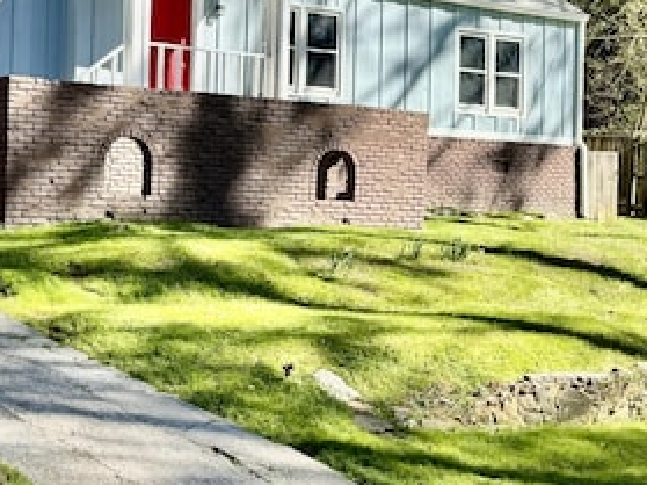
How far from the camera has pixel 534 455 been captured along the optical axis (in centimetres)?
909

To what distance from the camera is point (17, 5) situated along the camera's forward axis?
60.0ft

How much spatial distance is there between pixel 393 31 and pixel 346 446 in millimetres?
14459

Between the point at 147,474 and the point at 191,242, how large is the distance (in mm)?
5382

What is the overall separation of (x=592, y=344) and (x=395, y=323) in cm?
153

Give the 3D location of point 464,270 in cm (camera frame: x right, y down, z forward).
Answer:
(132, 26, 1350)

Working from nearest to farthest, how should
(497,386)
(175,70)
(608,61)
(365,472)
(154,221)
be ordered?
(365,472)
(497,386)
(154,221)
(175,70)
(608,61)

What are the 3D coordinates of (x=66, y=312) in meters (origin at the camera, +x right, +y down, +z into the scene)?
(-1.91, 0.51, 10.64)

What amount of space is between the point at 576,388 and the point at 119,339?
3245 mm

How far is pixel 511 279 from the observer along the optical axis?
13.3 m

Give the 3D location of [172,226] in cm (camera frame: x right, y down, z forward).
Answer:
(-152, -17, 1449)

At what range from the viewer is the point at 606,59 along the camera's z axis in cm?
3030

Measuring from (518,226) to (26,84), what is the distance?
7982 millimetres

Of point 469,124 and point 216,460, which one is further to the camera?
point 469,124

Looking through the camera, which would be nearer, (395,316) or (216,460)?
(216,460)

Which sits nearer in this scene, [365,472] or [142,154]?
[365,472]

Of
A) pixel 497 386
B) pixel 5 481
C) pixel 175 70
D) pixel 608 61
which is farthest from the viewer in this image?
pixel 608 61

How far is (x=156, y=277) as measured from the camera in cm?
1165

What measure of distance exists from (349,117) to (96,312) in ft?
21.3

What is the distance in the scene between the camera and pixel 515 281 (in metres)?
13.2

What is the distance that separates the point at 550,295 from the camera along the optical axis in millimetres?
12904

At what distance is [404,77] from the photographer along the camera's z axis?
22348mm

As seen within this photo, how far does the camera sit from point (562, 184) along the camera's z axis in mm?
24091
